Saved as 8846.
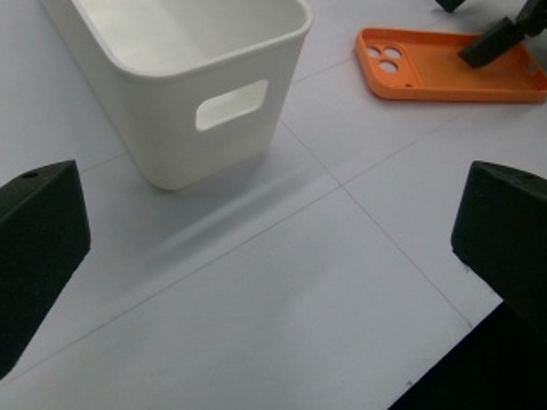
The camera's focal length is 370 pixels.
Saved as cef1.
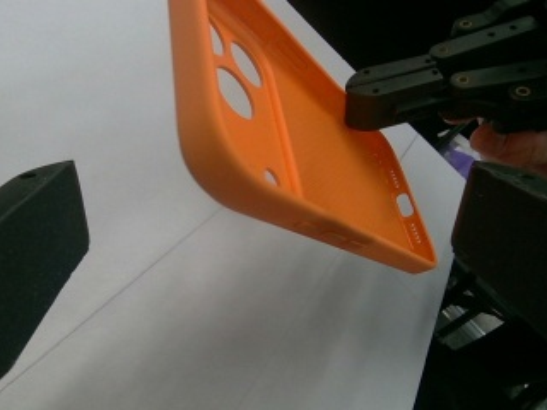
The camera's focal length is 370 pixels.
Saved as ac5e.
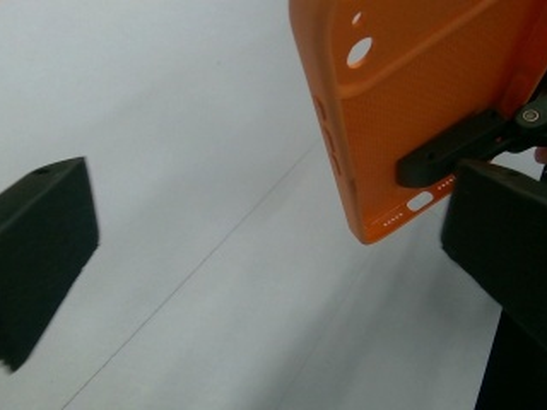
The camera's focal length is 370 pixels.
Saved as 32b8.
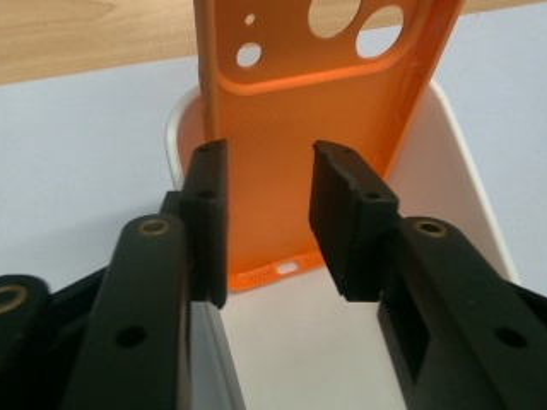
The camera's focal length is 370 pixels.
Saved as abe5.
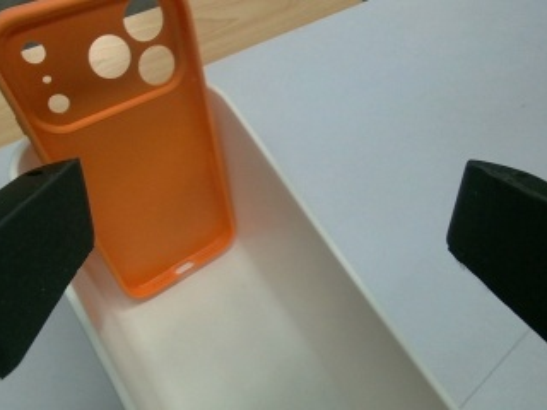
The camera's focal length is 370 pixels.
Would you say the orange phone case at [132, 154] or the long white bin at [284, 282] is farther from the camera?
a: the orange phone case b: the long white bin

b

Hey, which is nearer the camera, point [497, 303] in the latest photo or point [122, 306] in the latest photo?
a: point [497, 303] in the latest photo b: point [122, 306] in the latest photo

b

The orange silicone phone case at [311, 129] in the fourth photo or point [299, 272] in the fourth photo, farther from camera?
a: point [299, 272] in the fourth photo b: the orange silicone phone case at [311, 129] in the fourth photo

a

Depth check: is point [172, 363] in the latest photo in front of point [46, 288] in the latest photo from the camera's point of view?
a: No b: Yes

a

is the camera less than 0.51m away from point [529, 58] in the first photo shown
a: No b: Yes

b

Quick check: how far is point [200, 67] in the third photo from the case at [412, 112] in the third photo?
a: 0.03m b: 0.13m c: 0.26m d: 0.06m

c

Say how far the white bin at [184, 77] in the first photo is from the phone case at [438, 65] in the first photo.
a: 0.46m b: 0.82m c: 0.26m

c

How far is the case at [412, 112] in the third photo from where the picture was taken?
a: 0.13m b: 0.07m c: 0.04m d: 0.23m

a

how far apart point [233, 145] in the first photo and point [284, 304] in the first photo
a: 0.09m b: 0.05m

a

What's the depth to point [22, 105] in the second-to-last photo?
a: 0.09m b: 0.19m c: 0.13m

b

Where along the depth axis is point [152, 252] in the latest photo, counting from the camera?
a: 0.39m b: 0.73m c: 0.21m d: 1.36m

c

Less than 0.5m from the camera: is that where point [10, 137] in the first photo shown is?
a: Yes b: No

a

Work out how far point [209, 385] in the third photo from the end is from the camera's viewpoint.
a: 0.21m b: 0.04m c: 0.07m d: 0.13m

a

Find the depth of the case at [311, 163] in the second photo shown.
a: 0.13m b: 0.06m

a

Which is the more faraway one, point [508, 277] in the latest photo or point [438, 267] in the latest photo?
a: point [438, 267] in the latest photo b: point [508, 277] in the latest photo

a

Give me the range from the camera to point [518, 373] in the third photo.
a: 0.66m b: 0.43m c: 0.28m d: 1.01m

c

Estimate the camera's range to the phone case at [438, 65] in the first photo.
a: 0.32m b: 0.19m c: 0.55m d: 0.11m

a

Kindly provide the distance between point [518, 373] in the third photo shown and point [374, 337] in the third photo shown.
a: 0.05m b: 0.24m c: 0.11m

c

